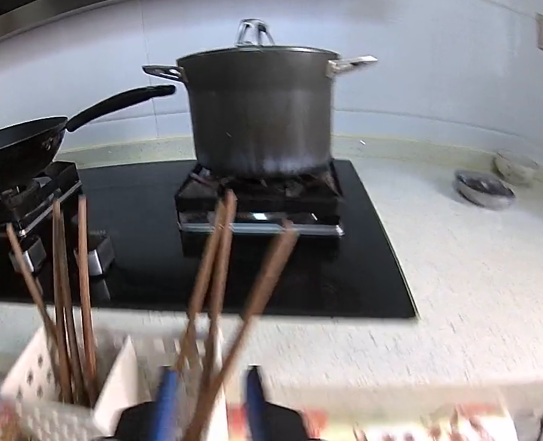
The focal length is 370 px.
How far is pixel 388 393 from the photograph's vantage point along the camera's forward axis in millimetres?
266

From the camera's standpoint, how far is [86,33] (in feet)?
2.207

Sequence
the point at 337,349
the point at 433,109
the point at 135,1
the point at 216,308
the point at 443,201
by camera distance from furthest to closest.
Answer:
the point at 433,109
the point at 135,1
the point at 443,201
the point at 337,349
the point at 216,308

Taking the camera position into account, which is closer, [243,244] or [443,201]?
[243,244]

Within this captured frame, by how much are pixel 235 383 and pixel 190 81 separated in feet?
1.102

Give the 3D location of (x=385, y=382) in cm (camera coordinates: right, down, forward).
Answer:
(9.5, 12.3, 26.4)

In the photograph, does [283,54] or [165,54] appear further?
[165,54]

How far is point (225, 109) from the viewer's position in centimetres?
40.3

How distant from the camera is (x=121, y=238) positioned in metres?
0.457

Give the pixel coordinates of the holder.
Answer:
(62, 409)

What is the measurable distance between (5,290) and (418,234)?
1.760 feet

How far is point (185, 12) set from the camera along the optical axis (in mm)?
664

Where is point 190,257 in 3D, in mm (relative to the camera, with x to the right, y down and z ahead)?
(-92, 41, 414)

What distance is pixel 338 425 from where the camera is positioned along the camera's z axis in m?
0.319

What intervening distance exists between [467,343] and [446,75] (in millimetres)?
619

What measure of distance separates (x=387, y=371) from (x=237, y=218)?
0.263 m

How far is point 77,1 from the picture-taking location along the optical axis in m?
0.561

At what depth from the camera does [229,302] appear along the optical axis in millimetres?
347
